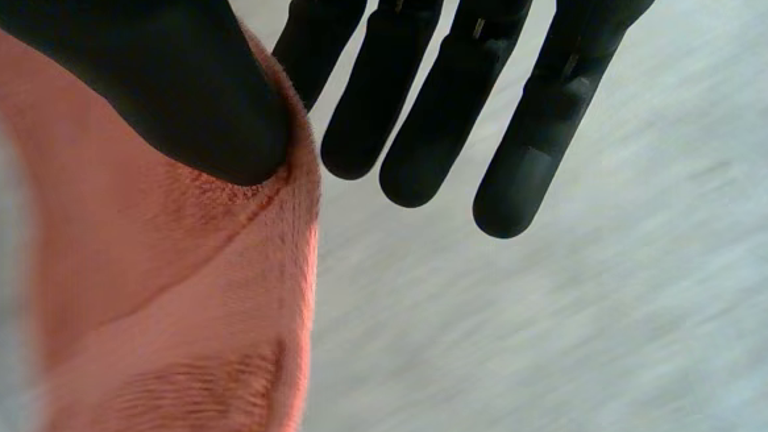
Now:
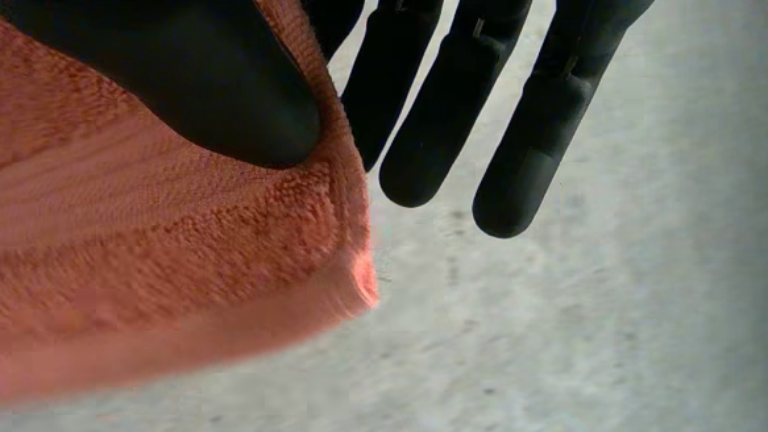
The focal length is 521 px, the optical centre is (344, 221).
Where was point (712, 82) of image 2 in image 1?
out of view
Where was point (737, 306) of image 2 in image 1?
out of view
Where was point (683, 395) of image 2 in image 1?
out of view
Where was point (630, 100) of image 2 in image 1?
out of view
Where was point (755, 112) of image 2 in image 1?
out of view
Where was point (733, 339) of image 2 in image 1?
out of view
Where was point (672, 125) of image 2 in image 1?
out of view
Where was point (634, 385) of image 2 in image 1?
out of view
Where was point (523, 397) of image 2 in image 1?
out of view
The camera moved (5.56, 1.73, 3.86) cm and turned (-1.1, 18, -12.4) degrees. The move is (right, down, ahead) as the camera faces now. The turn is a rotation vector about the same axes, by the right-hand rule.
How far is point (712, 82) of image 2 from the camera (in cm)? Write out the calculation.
In image 1: out of view, so can't triangulate
Depth by eye ≈ 94.9 cm
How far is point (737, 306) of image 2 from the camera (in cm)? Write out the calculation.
In image 1: out of view, so can't triangulate
Depth by eye ≈ 96.6 cm
